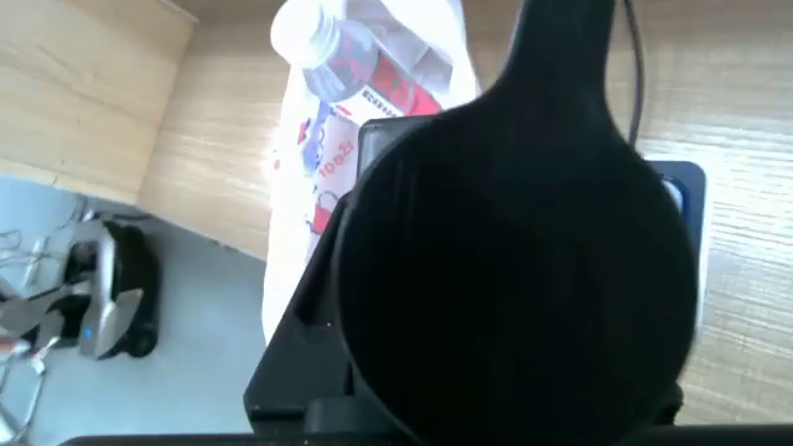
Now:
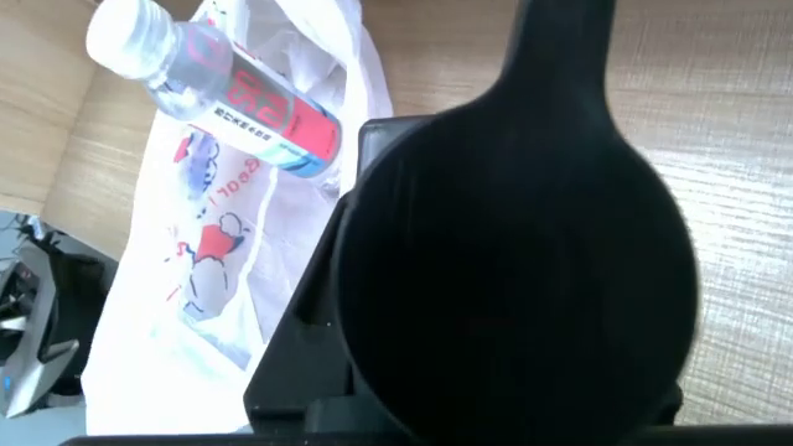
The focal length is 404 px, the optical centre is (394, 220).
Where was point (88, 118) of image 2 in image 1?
[176, 114]
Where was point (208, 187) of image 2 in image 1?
[318, 167]
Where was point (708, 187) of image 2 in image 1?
[792, 147]
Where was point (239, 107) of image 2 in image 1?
[380, 90]
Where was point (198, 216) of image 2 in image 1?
[312, 192]
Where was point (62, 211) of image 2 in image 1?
[157, 198]
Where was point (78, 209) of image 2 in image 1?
[173, 197]
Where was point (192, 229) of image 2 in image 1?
[309, 203]
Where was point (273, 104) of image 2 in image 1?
[400, 88]
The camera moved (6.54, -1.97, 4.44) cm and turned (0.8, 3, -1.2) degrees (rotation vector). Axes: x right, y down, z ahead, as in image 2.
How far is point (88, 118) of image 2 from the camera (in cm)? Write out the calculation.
Same point in image 1: (176, 114)
Lens distortion: small
Without the rotation = (176, 114) rotated by (-0.8, -3, 1.2) degrees = (151, 112)
Shift in x = 151 - 88 = 63 px
Pixels from centre = 151 - 394 = -243 px
Depth = (focal length · move right - pixels from centre · move ahead) / shift = (404 · 6.54 - (-243) · 4.44) / 63 = (2642.16 - (-1078.92)) / 63 = 3721.08 / 63 = 59.1 cm
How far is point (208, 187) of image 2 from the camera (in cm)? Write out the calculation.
Same point in image 1: (318, 167)
Lens distortion: small
Without the rotation = (318, 167) rotated by (-0.8, -3, 1.2) degrees = (297, 170)
Shift in x = 297 - 208 = 89 px
Pixels from centre = 297 - 394 = -97 px
Depth = (focal length · move right - pixels from centre · move ahead) / shift = (404 · 6.54 - (-97) · 4.44) / 89 = (2642.16 - (-430.68)) / 89 = 3072.84 / 89 = 34.5 cm
